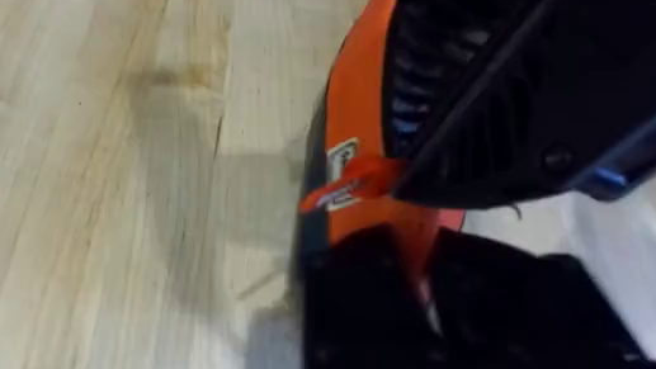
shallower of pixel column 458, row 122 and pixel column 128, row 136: pixel column 458, row 122
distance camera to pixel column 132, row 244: 235 mm
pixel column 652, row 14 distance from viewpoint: 90 mm
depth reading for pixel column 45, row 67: 274 mm
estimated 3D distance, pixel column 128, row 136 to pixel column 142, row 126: 11 mm
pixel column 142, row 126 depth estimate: 271 mm
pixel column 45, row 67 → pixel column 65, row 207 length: 98 mm
